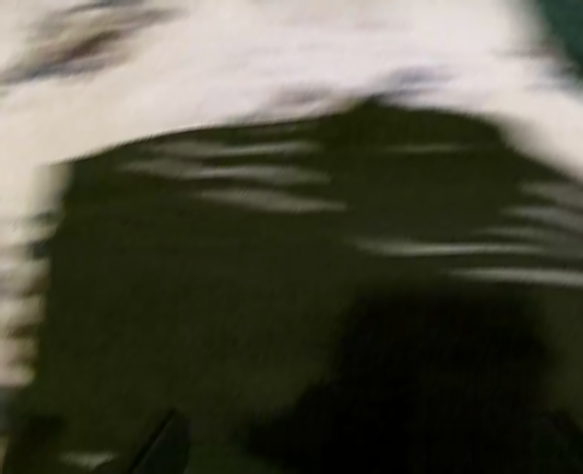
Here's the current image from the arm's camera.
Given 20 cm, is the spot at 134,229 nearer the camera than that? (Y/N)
N
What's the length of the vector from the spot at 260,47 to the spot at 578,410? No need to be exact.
42 cm
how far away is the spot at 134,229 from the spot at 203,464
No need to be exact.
18 cm
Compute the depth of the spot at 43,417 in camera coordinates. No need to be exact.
27 cm
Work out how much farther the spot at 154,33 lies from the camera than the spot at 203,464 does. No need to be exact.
22 cm
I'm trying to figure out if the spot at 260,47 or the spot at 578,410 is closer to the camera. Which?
The spot at 578,410
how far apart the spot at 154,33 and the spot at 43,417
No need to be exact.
40 cm
